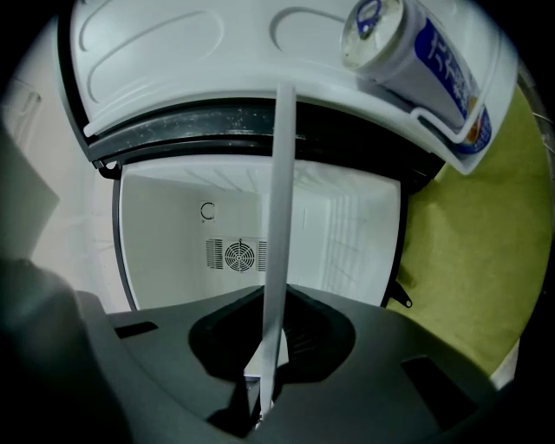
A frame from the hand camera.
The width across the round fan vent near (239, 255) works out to 67 mm.
